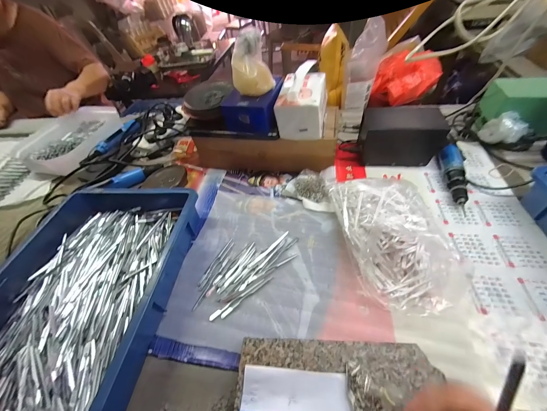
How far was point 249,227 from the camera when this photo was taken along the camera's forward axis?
1.585ft

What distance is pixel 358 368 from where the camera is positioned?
27.3 centimetres

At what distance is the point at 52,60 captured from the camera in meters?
0.924

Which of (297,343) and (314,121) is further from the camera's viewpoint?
(314,121)

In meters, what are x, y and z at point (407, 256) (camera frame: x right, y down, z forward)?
(0.215, 0.082, 0.374)

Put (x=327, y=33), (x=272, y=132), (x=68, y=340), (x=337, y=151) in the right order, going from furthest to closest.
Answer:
(x=327, y=33)
(x=337, y=151)
(x=272, y=132)
(x=68, y=340)

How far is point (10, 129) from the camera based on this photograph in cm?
91.9

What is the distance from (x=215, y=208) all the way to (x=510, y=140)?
69.4cm

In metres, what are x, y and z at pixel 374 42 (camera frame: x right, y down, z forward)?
(0.372, -0.601, 0.857)

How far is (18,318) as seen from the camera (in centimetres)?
38.2

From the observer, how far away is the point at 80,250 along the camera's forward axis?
1.466 ft

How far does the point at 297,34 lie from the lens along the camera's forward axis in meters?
2.178

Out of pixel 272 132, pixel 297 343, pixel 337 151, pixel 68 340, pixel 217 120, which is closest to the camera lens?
pixel 297 343

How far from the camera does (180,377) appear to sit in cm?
32.5

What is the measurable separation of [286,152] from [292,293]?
1.025ft

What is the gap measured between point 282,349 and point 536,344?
1.092ft

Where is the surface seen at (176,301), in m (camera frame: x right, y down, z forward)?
(-0.162, 0.160, 0.390)

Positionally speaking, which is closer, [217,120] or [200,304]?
[200,304]

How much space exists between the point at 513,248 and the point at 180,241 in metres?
0.575

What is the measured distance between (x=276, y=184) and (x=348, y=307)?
0.310 metres

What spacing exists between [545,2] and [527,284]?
112.4 centimetres

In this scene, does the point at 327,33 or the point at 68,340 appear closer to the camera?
the point at 68,340

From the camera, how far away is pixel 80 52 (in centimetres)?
93.3
